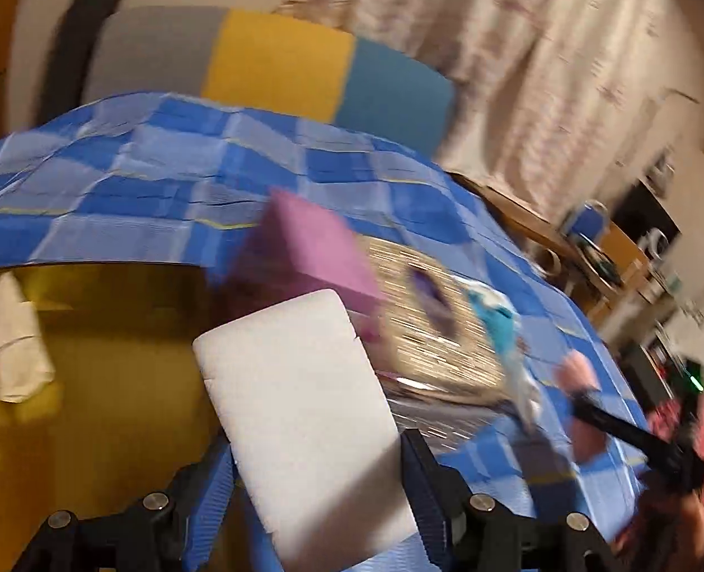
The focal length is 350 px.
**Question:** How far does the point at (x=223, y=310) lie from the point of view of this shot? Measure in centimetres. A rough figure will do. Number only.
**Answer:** 24

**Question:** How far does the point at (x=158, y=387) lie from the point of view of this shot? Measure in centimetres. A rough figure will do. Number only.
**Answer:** 22

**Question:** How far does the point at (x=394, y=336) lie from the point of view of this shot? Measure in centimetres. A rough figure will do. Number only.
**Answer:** 20

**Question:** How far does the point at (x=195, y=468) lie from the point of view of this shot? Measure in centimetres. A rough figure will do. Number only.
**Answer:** 8

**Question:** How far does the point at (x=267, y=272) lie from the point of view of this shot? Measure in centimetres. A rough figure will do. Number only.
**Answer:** 20

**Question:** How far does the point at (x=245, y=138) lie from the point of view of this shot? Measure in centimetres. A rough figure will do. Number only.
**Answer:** 63

